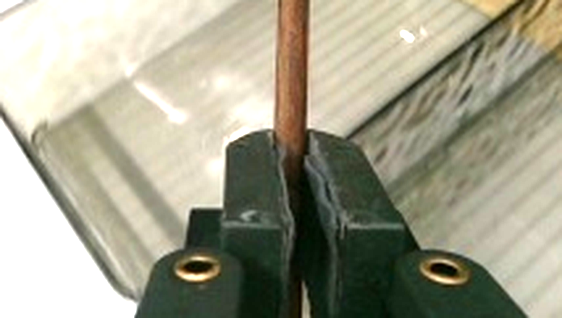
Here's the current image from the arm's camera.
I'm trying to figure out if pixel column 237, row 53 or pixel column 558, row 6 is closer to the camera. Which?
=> pixel column 558, row 6
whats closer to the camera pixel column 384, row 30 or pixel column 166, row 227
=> pixel column 166, row 227
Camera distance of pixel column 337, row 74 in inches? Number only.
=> 12.2
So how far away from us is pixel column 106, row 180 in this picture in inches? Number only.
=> 11.2
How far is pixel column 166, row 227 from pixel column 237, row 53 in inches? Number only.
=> 4.3
